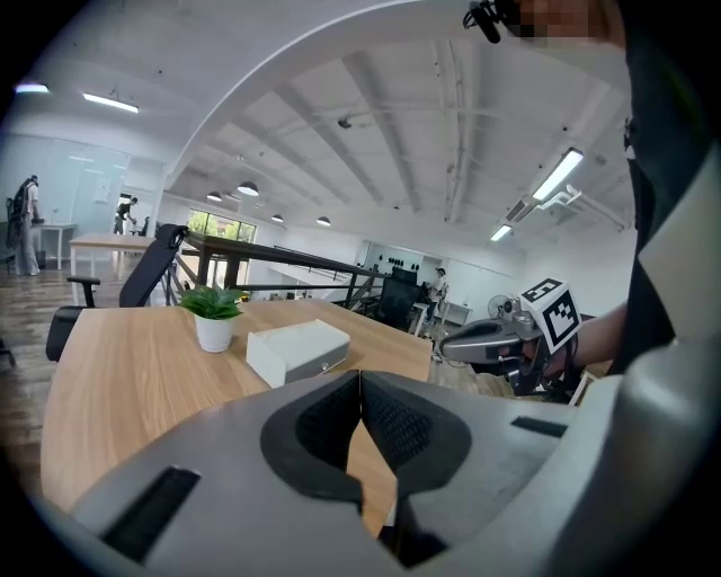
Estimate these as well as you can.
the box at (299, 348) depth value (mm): 378
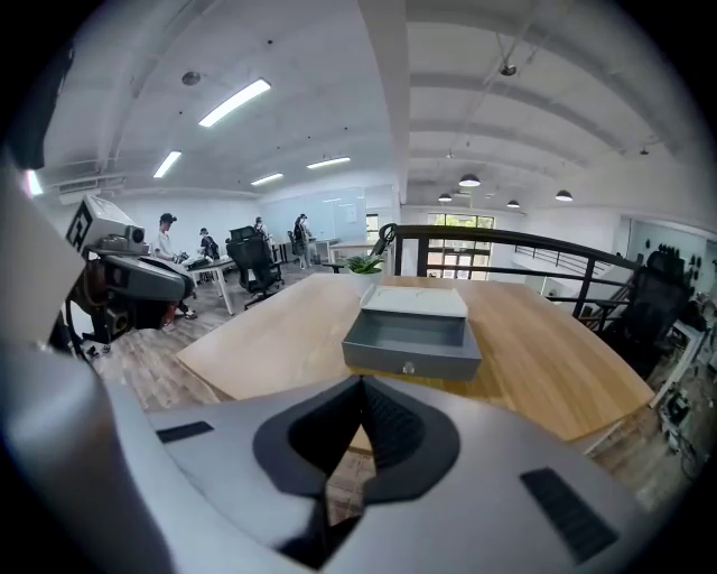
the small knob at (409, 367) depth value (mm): 274
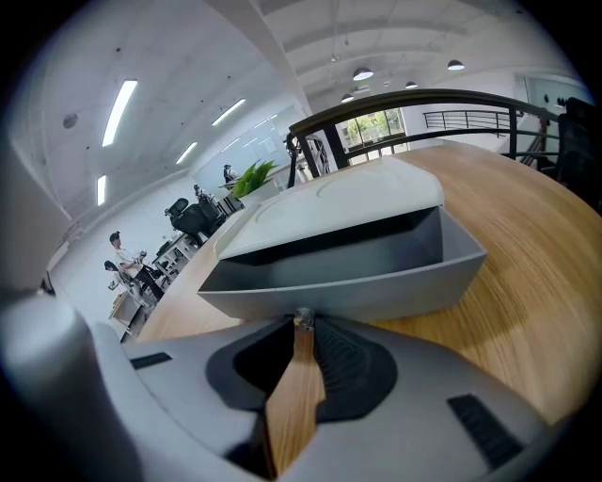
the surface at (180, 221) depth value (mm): 1631
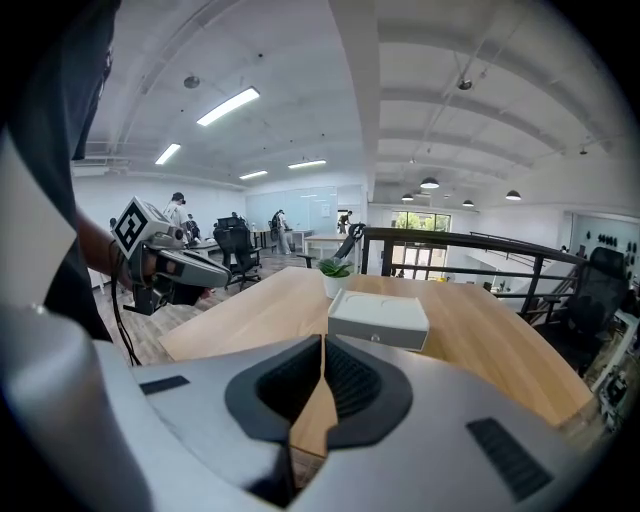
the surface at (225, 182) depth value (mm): 4821
